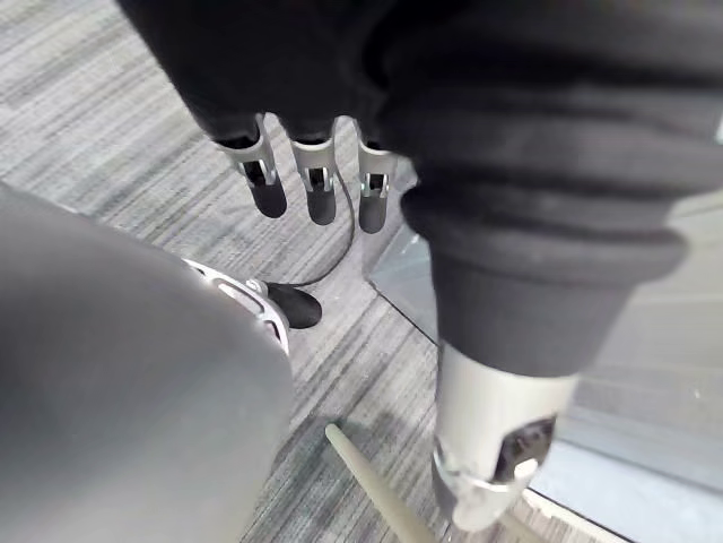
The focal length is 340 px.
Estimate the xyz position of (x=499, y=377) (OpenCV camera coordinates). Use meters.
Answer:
(0.029, 0.021, 0.077)

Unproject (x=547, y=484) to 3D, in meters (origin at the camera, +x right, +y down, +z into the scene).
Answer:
(0.333, 0.377, 0.634)

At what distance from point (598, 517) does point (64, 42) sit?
3.797 feet

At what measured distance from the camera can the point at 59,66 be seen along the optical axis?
0.530 metres

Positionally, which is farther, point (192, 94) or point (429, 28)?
point (192, 94)

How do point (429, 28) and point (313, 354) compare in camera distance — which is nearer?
point (429, 28)

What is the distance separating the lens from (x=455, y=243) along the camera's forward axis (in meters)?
0.065

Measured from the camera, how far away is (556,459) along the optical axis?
0.645 metres

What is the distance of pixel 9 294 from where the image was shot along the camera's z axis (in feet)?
0.296

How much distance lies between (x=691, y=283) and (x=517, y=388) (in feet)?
0.797

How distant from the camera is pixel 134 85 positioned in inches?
21.89

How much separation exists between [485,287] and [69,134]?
70.2cm

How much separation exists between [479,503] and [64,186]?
67.0cm

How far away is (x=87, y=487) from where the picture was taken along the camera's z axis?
0.085 meters

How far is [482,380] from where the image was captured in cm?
7.8

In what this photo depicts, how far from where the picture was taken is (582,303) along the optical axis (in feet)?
0.213

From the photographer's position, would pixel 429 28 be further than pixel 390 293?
No

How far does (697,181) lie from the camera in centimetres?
5.3

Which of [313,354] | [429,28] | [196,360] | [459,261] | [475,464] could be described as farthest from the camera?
[313,354]

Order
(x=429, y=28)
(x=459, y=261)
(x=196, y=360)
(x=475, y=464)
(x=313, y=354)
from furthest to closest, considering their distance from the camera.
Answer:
(x=313, y=354) → (x=196, y=360) → (x=475, y=464) → (x=459, y=261) → (x=429, y=28)

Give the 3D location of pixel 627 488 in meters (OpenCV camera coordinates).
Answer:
(0.412, 0.327, 0.538)

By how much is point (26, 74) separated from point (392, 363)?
76.0cm

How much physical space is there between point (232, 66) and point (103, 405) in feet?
0.309
